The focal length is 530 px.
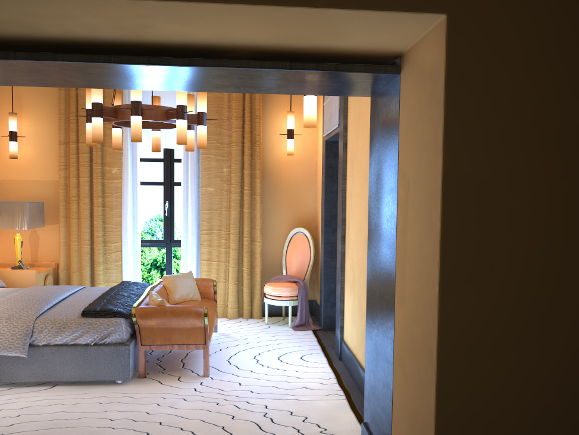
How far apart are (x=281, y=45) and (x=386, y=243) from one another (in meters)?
1.09

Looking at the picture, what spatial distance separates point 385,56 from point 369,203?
0.87m

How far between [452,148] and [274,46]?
0.94 meters

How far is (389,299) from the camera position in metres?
2.62

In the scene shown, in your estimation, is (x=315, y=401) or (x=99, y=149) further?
(x=99, y=149)

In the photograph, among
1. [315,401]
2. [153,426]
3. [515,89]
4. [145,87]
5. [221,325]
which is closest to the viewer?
[515,89]

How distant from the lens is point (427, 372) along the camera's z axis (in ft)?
6.80

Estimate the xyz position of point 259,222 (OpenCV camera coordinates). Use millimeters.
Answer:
(-366, 63, 6501)

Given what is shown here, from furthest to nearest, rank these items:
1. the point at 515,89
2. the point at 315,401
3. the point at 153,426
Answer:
the point at 315,401, the point at 153,426, the point at 515,89

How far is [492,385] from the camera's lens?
2002 mm

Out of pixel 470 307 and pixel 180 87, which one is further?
pixel 180 87

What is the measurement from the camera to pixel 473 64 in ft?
6.38

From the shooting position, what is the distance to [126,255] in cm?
641

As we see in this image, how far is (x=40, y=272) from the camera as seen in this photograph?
235 inches

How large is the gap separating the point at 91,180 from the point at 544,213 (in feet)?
18.1

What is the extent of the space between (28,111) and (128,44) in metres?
4.72

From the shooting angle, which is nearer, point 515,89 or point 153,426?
point 515,89

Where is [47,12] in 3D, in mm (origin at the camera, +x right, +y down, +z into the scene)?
(-898, -758, 1976)

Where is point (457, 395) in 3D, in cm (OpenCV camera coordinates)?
(64, 68, 199)

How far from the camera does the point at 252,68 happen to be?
242cm

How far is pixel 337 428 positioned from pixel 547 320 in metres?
1.88

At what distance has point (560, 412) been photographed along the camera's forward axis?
2.03 meters

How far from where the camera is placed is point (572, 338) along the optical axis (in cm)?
202
